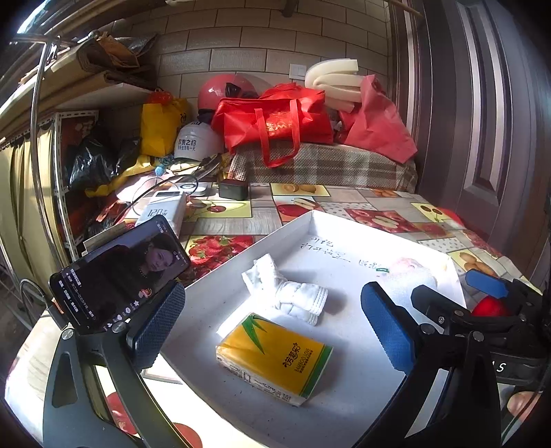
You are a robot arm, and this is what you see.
Tell me the distance between the camera and pixel (330, 329). Give it in centimeters. A rough figure will do. -> 18
Give me the depth of the white tray @ (296, 224). Give it in centimeters. A rough figure will do. -> 31
Pixel (357, 173) vs pixel (402, 344): is the first one farther from the camera? -> Yes
